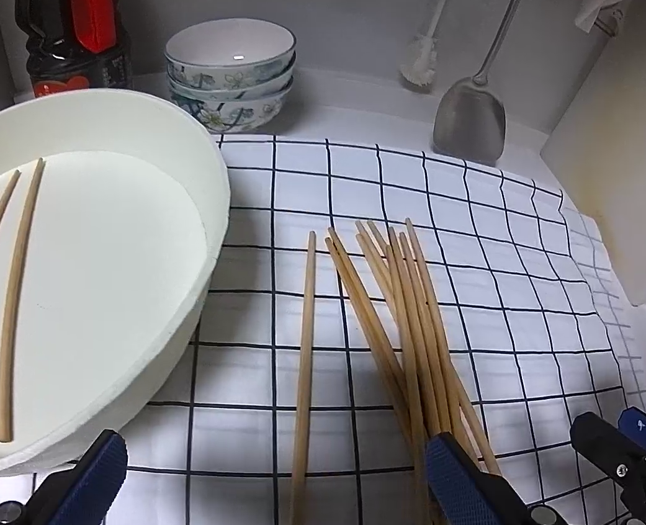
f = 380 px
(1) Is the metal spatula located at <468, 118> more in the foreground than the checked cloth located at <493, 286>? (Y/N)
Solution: N
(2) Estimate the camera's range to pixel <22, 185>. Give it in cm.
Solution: Depth: 24.0cm.
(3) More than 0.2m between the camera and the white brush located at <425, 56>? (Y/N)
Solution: Y
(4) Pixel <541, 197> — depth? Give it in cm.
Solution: Roughly 38.5cm.
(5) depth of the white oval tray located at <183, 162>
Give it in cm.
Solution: It's roughly 24.8cm from the lens.
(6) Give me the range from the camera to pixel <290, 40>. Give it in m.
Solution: Roughly 0.304m.
